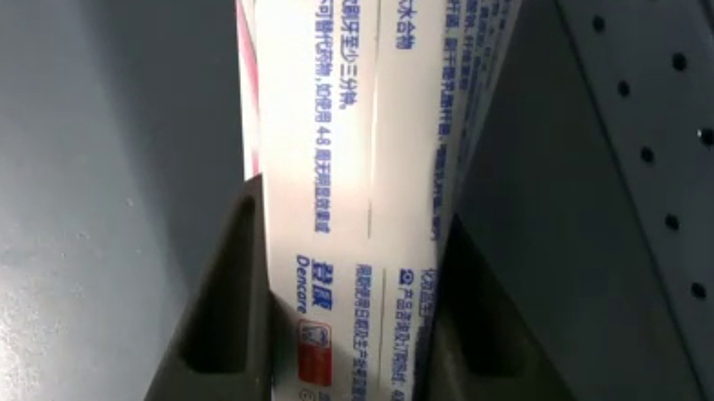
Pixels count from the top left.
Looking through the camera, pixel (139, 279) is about 6.7 in away.
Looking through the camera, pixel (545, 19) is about 8.6 in away.
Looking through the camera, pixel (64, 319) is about 6.4 in away.
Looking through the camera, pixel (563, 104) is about 8.5 in away.
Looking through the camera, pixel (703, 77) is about 7.2 in away.
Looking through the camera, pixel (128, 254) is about 6.7 in away.
